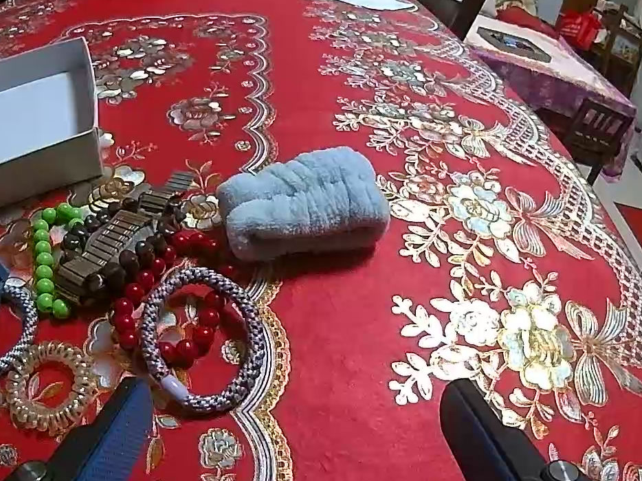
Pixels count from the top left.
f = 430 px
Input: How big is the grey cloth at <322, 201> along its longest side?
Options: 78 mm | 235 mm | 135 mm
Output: 78 mm
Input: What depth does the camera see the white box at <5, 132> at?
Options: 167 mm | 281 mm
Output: 281 mm
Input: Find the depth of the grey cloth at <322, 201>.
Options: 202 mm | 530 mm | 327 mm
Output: 202 mm
